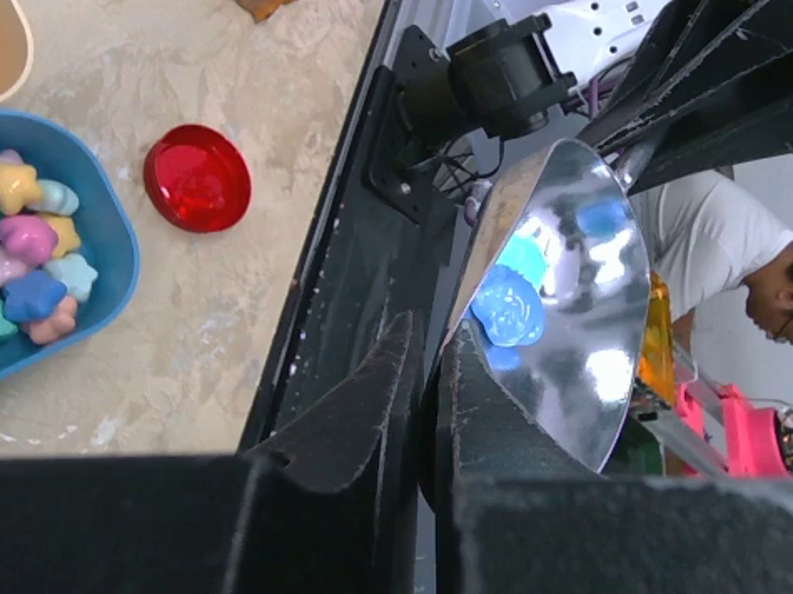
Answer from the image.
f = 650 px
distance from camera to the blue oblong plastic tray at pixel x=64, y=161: 30 cm
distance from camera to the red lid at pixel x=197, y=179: 39 cm
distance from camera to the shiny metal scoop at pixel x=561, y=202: 18 cm
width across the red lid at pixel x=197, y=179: 6 cm
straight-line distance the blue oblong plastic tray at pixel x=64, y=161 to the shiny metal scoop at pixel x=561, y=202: 24 cm
